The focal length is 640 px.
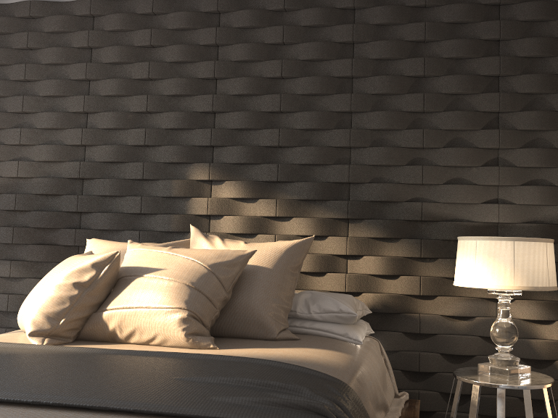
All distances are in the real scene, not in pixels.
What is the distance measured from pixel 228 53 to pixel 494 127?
1.57 meters

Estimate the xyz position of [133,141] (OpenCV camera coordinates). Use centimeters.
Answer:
(-85, -40, 380)

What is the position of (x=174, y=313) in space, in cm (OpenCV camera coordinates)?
(-40, 41, 253)

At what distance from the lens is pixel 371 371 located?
2676 mm

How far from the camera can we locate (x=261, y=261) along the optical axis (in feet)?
9.58

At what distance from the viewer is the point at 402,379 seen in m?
3.36

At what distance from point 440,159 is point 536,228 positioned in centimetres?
61

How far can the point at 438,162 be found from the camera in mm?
3395

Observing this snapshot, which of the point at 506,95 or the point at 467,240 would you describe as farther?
the point at 506,95

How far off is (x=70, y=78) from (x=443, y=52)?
2.21 meters

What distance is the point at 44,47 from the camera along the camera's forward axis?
3987 mm

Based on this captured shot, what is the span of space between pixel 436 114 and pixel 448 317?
110 centimetres

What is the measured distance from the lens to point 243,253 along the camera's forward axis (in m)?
2.81

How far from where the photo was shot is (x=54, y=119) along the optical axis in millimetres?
3910

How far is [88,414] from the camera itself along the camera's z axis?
1648 mm

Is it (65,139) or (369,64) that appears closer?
(369,64)

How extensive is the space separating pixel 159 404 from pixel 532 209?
2.35 metres

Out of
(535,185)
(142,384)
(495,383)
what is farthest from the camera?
(535,185)

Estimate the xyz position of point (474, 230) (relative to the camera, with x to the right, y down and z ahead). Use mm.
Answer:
(1032, 112, 3314)

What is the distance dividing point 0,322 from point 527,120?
10.6 ft

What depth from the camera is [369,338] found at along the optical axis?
10.7ft

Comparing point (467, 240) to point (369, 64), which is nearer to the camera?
point (467, 240)

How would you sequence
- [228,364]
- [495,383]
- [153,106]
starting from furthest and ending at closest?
1. [153,106]
2. [495,383]
3. [228,364]
